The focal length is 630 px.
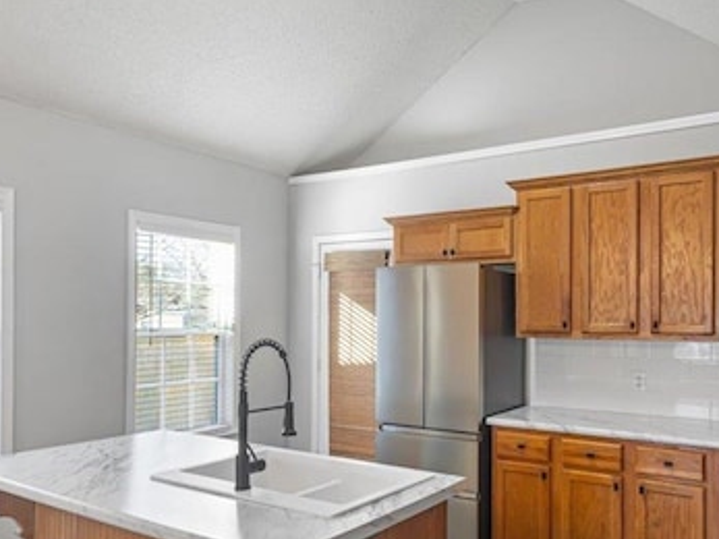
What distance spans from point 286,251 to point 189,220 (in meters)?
0.98

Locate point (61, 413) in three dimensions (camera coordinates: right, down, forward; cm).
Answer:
(-172, 85, 385)

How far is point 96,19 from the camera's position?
11.3ft

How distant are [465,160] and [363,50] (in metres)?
0.99

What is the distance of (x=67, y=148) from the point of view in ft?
13.1

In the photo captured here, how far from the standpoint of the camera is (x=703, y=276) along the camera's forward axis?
10.2 feet

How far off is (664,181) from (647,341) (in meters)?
0.94

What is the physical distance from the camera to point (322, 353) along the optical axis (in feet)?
16.9

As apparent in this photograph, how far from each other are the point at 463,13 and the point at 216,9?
1587 millimetres

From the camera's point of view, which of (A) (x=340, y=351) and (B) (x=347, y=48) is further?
(A) (x=340, y=351)

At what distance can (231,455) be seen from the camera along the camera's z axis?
2560mm

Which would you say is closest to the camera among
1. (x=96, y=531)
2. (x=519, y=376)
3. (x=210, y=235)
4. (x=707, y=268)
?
(x=96, y=531)

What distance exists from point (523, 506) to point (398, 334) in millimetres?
1266

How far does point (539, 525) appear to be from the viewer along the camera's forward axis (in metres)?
3.28

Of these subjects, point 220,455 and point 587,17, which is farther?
point 587,17

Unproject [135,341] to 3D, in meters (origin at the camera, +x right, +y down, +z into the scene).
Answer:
(-1.42, 0.48, 4.25)

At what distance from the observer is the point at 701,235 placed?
3.13 meters

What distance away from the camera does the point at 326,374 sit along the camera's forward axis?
5116 mm

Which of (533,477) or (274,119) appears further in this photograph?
(274,119)

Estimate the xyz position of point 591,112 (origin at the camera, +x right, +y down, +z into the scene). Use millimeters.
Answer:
(1521, -1012, 4061)

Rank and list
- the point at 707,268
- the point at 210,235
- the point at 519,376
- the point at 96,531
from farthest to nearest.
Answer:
the point at 210,235 → the point at 519,376 → the point at 707,268 → the point at 96,531

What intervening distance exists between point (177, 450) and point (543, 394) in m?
2.32

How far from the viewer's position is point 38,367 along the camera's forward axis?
3767mm
